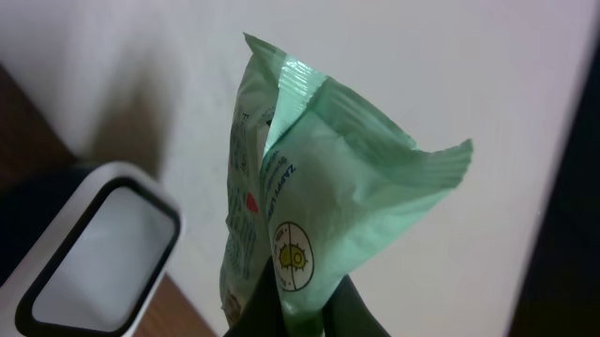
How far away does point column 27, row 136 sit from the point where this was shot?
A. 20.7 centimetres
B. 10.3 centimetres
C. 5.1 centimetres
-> A.
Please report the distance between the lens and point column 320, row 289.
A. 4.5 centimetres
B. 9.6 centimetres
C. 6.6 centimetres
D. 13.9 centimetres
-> C.
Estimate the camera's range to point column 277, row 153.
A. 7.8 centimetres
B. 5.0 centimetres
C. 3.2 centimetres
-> A.
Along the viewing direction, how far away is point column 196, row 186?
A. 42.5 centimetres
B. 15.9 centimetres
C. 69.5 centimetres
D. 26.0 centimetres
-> D.
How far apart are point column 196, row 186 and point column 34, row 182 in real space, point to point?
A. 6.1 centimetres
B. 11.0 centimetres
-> B.
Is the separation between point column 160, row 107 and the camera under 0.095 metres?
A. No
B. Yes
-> A.
